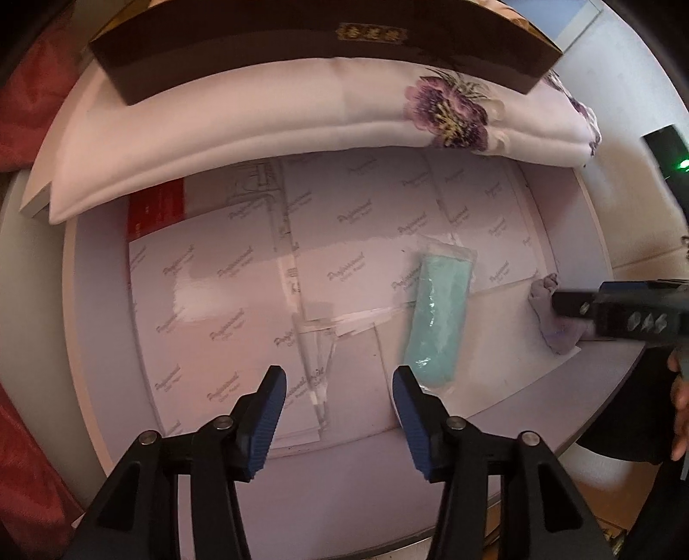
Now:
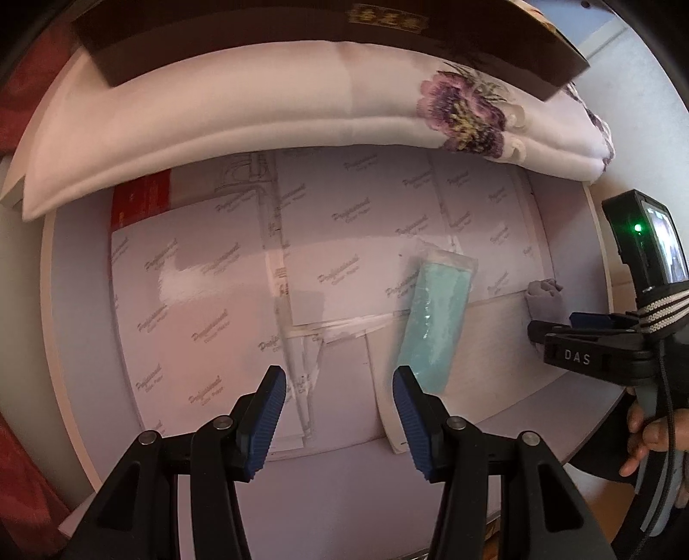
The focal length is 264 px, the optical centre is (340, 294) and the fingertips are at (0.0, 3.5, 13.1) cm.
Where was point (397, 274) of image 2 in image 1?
[401, 268]
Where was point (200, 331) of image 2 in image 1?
[217, 330]
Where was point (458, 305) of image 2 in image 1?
[461, 293]
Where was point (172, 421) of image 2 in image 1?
[190, 419]
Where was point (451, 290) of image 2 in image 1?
[453, 278]
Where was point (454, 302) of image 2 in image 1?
[457, 290]
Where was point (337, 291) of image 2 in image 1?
[346, 287]
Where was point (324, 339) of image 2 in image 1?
[336, 332]
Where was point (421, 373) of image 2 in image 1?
[429, 361]
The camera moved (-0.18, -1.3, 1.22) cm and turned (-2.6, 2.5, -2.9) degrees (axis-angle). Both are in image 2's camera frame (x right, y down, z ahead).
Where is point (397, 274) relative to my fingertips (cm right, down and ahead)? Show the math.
Match in image 1: (401, 268)
Lens distortion: small
With the camera's turn undone = (401, 268) rotated by (2.6, -2.5, 2.9) degrees = (391, 259)
Shift in y = 259 − 274 = -15 px
Pixels from centre = 259 − 294 = -35 px
Depth = (focal length × move down − pixels from centre × move ahead) ÷ shift = (264 × (-1.3) − (-35) × 1.22) ÷ (-15) = (-343.2 − (-42.7)) ÷ (-15) = -300.5 ÷ (-15) = 20.0 cm
Right of the camera = (x − centre x) × depth ÷ focal length = (397 − 340) × 20.0 ÷ 264 = 4.3 cm
Down from the camera = (y − centre y) × depth ÷ focal length = (274 − 294) × 20.0 ÷ 264 = -1.5 cm
Offset = (right, down, depth) − fingertips = (4.3, -1.5, 20.0) − (0.0, 3.5, 13.1) = (4.3, -5.0, 6.9) cm
Between the fingers? no
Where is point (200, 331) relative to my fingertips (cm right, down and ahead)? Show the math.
Match in image 1: (217, 330)
Lens distortion: too large to triangulate
Depth ≈ 17.5 cm
Right of the camera ≈ -10.5 cm
Down from the camera ≈ 2.7 cm
Offset = (right, down, depth) − fingertips = (-10.5, 2.7, 17.5) − (0.0, 3.5, 13.1) = (-10.5, -0.8, 4.4) cm
Between the fingers? no
